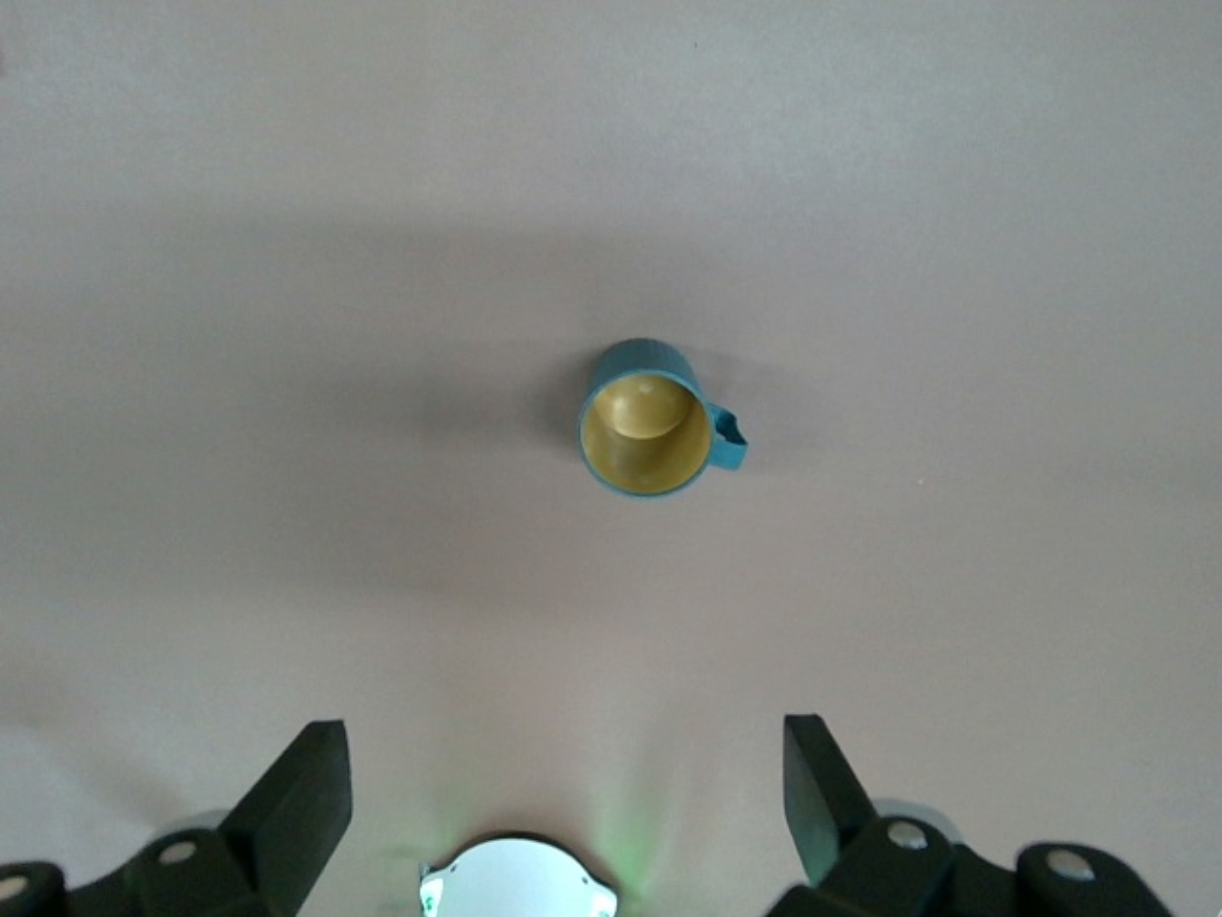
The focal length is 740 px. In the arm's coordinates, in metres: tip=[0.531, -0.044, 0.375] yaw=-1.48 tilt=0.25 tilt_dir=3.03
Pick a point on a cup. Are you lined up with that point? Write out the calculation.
Cup: pixel (652, 430)
Going straight down, the gripper lands at: (616, 387)
Gap right in the image: about 0.021 m
Gap up in the image: about -0.055 m
Image right, in the arm's axes = (cos(yaw), sin(yaw)) = (cos(-1.48), sin(-1.48)) = (0.091, -0.996)
Image up, in the arm's axes = (-sin(yaw), cos(yaw)) = (0.996, 0.091)
Move = gap right * image right + gap up * image up = 0.021 * (0.091, -0.996) + (-0.055) * (0.996, 0.091) = (-0.053, -0.026) m
Goal = tip + move = (0.531, -0.044) + (-0.053, -0.026) = (0.478, -0.070) m
Distance to move = sqrt((-0.053)^2 + (-0.026)^2) = 0.059 m
Lined up (within 0.02 m)? 0.059 >= 0.02, so no
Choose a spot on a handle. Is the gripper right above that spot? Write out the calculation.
Handle: pixel (728, 453)
Going straight down, the gripper lands at: (616, 387)
Gap right in the image: about 0.068 m
Gap up in the image: about -0.044 m
Image right, in the arm's axes = (cos(yaw), sin(yaw)) = (cos(-1.48), sin(-1.48)) = (0.091, -0.996)
Image up, in the arm's axes = (-sin(yaw), cos(yaw)) = (0.996, 0.091)
Move = gap right * image right + gap up * image up = 0.068 * (0.091, -0.996) + (-0.044) * (0.996, 0.091) = (-0.038, -0.072) m
Goal = tip + move = (0.531, -0.044) + (-0.038, -0.072) = (0.493, -0.116) m
Distance to move = sqrt((-0.038)^2 + (-0.072)^2) = 0.081 m
Lined up (within 0.02 m)? 0.081 >= 0.02, so no
